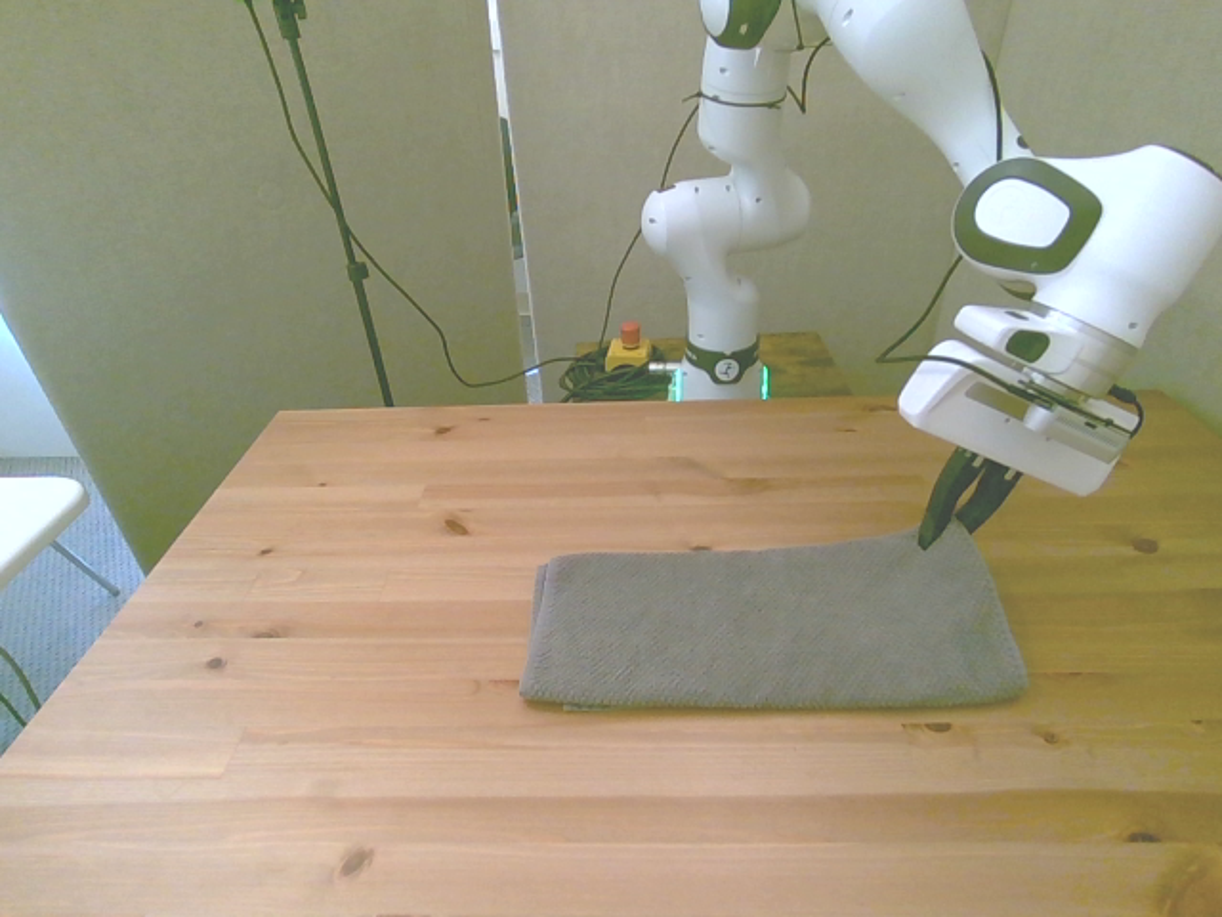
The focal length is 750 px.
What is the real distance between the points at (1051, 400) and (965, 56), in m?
0.327
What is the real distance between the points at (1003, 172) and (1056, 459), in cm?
23.8
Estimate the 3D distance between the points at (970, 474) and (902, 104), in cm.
36.0
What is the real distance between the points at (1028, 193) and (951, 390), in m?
0.159
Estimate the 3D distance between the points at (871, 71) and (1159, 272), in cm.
30.9
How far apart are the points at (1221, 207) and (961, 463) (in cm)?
24.9
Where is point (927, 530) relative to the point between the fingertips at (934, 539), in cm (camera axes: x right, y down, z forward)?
-1.1, -0.9, -1.0
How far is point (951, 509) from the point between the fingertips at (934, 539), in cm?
3.9
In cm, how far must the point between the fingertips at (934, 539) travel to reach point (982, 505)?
5.1
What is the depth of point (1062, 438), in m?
0.625
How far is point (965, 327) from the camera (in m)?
0.601
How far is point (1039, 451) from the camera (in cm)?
62.8
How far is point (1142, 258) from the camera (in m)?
0.544
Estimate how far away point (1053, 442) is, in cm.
62.5
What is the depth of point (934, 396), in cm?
59.4
